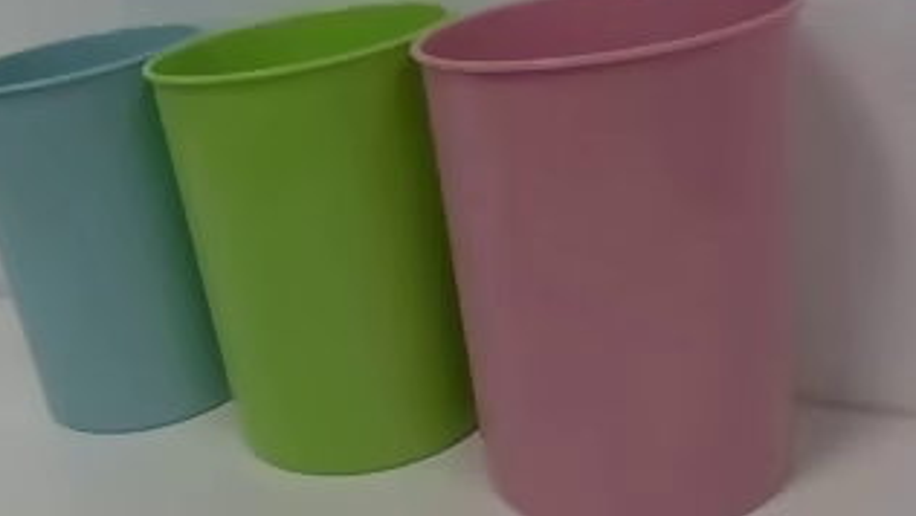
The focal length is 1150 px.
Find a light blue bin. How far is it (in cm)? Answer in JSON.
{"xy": [97, 224], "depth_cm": 65.9}
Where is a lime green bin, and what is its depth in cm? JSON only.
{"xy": [329, 236], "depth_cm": 56.2}
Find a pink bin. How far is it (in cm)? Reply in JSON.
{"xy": [627, 250], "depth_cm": 46.3}
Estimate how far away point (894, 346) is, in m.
0.567
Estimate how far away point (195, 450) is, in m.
0.684
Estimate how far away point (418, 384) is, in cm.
60.5
